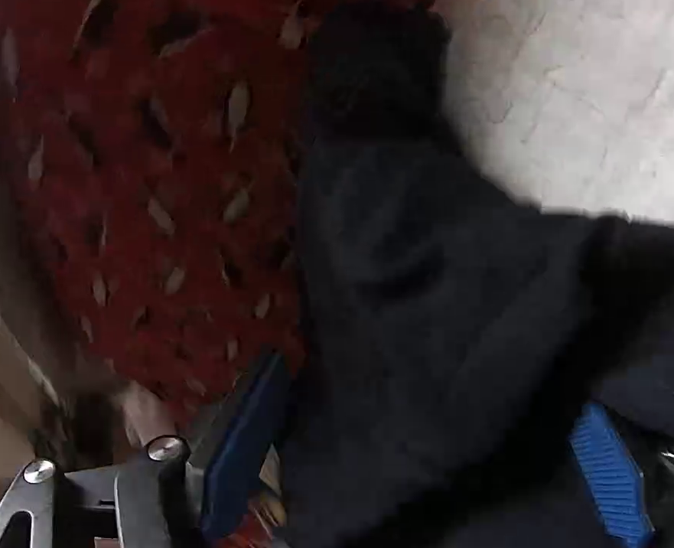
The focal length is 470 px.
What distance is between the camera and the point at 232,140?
355mm

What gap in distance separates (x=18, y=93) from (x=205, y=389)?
444 millimetres

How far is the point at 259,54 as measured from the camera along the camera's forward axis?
304 millimetres

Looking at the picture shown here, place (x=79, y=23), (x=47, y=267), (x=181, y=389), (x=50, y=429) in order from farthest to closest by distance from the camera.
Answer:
1. (x=50, y=429)
2. (x=181, y=389)
3. (x=47, y=267)
4. (x=79, y=23)

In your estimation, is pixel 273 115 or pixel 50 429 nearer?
pixel 273 115

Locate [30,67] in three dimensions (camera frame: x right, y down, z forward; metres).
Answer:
(-0.231, -0.138, 0.267)

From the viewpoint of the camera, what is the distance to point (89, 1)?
0.244 metres

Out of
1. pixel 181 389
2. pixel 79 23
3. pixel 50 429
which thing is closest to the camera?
pixel 79 23

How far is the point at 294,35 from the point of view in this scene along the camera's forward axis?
0.296 metres

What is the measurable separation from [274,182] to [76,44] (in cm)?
20.0

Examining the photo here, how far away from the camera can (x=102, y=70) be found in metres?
0.286

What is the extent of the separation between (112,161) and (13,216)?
0.400 ft

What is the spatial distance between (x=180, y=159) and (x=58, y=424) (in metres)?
0.964

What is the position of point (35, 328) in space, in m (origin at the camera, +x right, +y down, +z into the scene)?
(-0.329, 0.066, 0.433)

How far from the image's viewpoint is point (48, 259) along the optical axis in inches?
15.81

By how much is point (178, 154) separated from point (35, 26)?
157 mm

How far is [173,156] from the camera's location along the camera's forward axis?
35.5 centimetres

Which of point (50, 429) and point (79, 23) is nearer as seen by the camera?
point (79, 23)

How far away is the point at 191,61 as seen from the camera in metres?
0.298

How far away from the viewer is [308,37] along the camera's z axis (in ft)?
0.980

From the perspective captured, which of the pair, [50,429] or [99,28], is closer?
[99,28]

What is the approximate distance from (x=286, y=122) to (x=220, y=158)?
0.061 meters

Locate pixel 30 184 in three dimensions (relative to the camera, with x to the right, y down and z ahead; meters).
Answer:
(-0.269, -0.067, 0.340)
